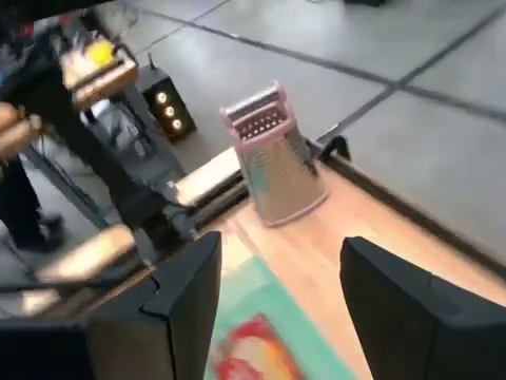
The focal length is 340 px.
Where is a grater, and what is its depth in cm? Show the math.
Location: (287, 188)
Edges: (242, 168), (304, 141)
Span in pixels = sqrt((304 - 242)**2 + (168 - 141)**2) = 68 px
Actual span ~ 12.0 cm
Distance = focal length * actual span / span in pixels = 340 * 12.0 / 68 = 60.0 cm
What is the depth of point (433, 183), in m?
1.645
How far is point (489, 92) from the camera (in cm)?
192.7
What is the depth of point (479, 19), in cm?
244.4
